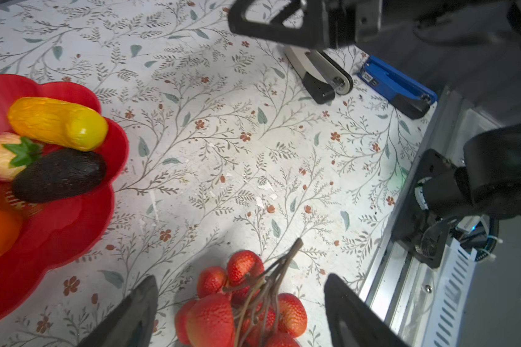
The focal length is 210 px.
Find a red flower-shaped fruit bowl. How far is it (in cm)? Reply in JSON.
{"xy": [60, 233], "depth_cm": 23.9}
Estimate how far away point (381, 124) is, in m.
0.401
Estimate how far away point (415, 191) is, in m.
0.339
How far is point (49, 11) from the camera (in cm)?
37.2
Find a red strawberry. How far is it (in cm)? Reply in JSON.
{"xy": [210, 319], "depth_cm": 15.8}
